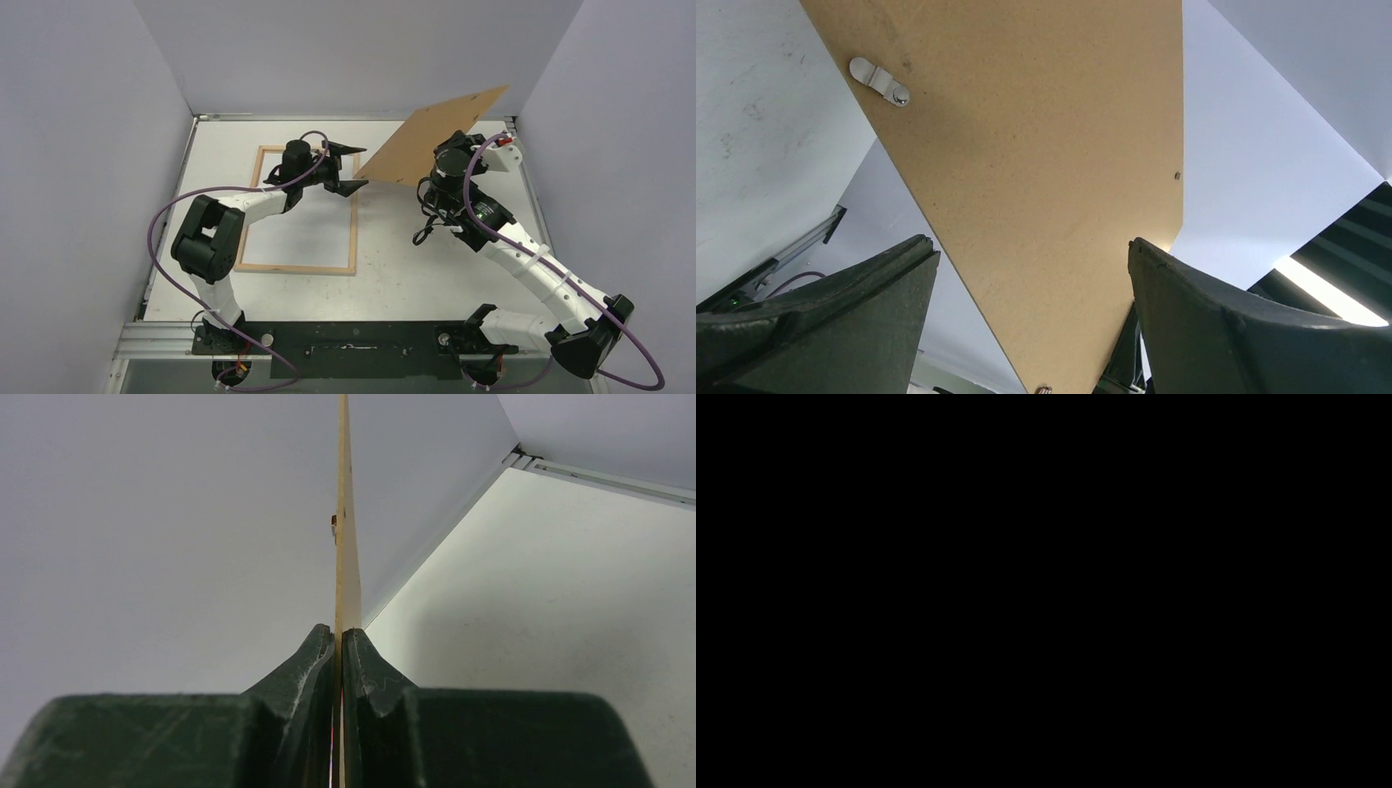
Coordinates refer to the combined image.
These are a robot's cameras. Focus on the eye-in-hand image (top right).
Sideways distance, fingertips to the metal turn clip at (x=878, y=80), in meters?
left: 0.050m
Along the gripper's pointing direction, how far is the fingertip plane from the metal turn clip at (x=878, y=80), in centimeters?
2.4cm
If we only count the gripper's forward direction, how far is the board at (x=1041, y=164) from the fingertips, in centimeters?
6.3cm
